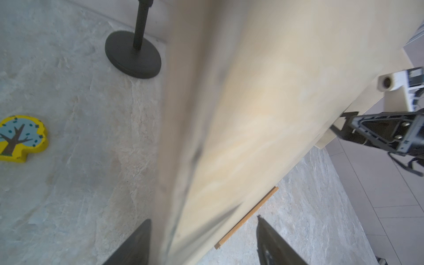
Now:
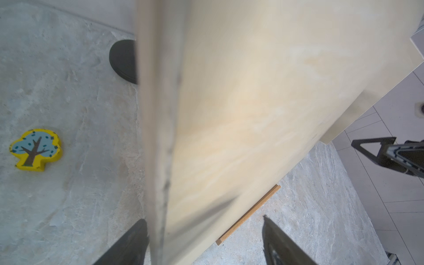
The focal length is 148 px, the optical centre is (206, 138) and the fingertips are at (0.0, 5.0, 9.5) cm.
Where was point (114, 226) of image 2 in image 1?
[104, 226]
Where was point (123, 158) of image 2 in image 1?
[116, 153]
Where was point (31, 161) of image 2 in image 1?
[10, 150]
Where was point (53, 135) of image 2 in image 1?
[38, 123]
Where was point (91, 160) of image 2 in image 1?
[80, 153]
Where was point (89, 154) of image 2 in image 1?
[78, 147]
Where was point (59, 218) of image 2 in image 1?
[40, 215]
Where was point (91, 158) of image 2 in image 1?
[80, 150]
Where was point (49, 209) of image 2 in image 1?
[29, 204]
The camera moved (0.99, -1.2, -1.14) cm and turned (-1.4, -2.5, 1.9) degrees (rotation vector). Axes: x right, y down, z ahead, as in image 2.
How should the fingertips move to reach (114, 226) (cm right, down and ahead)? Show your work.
In image 1: (104, 226)
Lens distortion: small
Corrected for the turn = (104, 226) rotated by (1.4, 2.5, -1.9) degrees = (117, 222)
Parallax in y = 222 − 226 = -4 px, too small to triangulate
Depth by eye ≈ 21.9 cm
Right of the camera ≈ -13.5 cm
Down from the camera ≈ 12.1 cm
From the fingertips = (right, down, depth) − fingertips = (-13.5, 12.1, 21.9) − (0.0, 5.0, 9.5) = (-13.5, 7.1, 12.4) cm
Between the fingers? no
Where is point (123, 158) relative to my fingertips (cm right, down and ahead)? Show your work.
In image 1: (116, 153)
Lens distortion: small
Corrected for the turn = (116, 153) rotated by (1.4, 2.5, -1.9) degrees = (125, 152)
Parallax in y = 152 − 158 = -6 px, too small to triangulate
Depth by eye ≈ 25.9 cm
Right of the camera ≈ -14.4 cm
Down from the camera ≈ 3.2 cm
From the fingertips = (right, down, depth) − fingertips = (-14.4, 3.2, 25.9) − (0.0, 5.0, 9.5) = (-14.4, -1.8, 16.4) cm
Between the fingers? no
